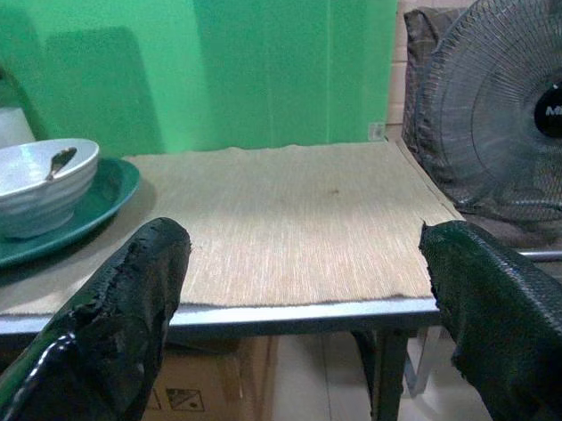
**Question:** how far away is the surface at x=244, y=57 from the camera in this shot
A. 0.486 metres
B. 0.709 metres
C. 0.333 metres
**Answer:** A

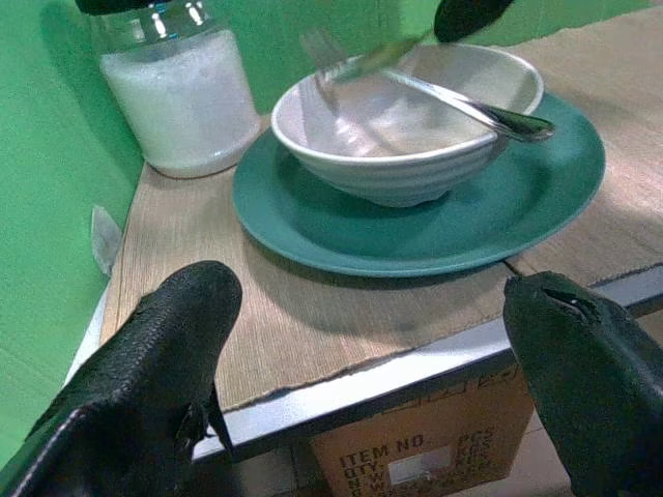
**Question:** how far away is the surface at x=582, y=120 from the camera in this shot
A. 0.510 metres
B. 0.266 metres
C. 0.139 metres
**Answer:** B

